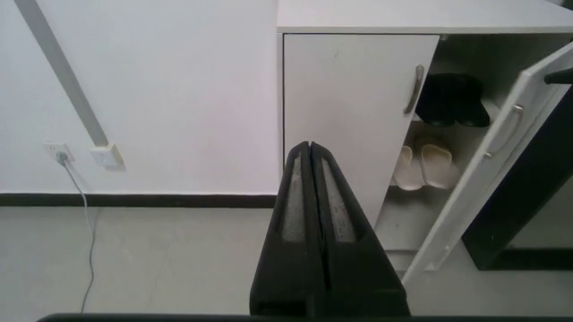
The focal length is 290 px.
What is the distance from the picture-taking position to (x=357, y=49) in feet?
1.59

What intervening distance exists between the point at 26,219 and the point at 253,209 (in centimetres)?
90.1

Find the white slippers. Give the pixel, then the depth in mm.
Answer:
(425,165), 860 mm

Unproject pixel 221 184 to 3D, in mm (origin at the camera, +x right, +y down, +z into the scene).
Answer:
(-243, 80, 1129)

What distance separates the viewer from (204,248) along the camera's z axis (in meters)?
1.08

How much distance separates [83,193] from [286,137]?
0.99m

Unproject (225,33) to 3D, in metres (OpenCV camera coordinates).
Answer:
(-0.154, -0.337, 0.757)

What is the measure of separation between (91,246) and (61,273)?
4.67 inches

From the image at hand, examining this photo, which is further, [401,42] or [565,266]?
[565,266]

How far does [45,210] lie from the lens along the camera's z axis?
118.6 cm

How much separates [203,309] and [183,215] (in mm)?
393

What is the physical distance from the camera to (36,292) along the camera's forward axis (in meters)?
0.97

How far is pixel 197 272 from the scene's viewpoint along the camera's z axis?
1.02 metres

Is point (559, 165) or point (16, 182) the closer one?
point (559, 165)

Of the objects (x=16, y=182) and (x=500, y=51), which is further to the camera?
(x=16, y=182)

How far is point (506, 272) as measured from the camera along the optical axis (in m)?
1.04

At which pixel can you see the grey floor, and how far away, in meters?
(161, 259), 1.049 meters

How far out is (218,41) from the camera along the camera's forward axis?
30.27 inches

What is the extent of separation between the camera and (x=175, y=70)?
821 mm
